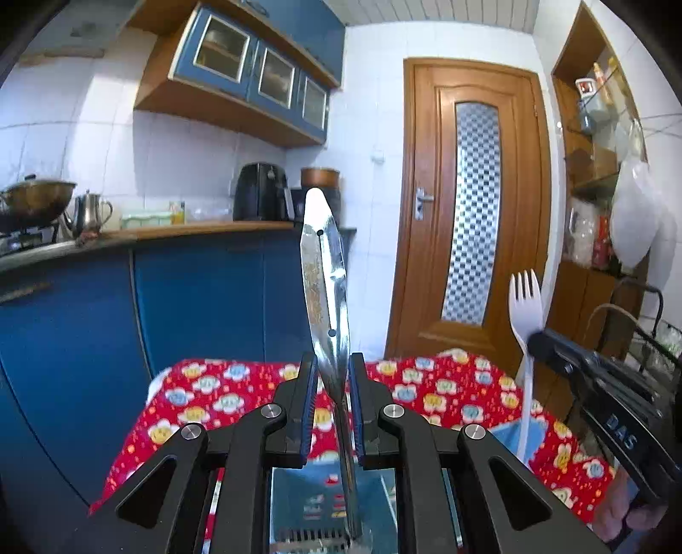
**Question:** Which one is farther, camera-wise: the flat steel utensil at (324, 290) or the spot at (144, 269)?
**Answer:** The spot at (144, 269) sits farther back.

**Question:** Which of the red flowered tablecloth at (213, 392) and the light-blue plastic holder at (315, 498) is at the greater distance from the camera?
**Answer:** The red flowered tablecloth is further.

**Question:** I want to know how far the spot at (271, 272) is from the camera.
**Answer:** Somewhere near 929 millimetres.

